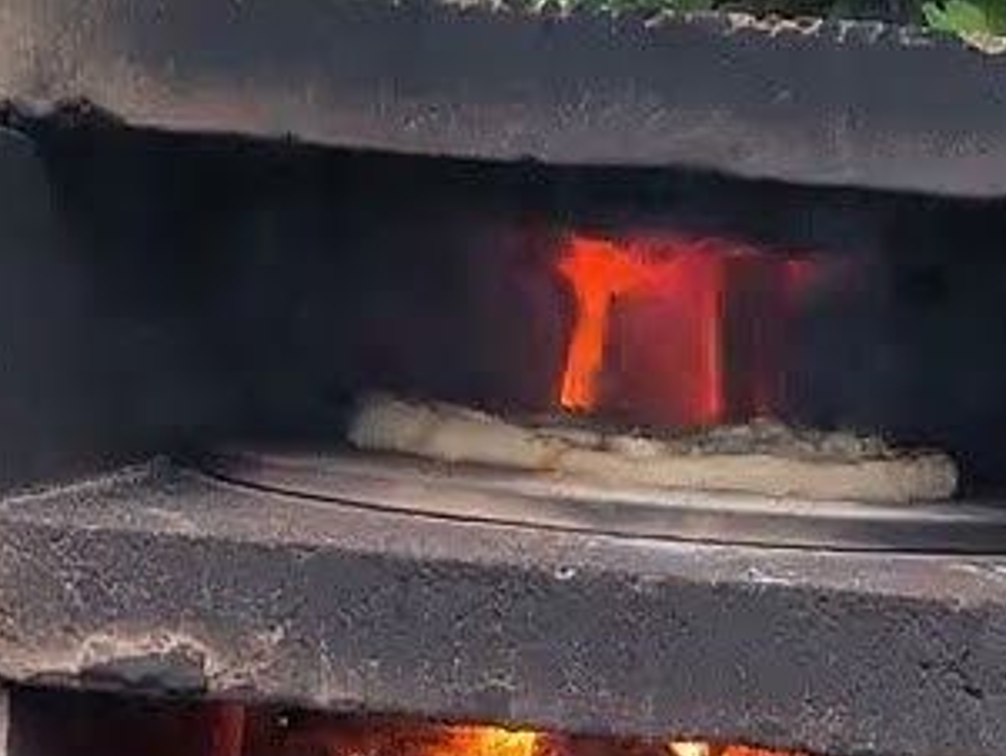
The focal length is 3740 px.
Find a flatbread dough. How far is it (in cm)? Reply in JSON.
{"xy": [663, 459], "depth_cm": 157.8}
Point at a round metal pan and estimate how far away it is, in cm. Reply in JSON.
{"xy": [656, 506], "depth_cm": 153.6}
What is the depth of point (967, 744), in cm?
145.6
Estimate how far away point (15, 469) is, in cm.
151.8
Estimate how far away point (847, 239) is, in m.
1.661
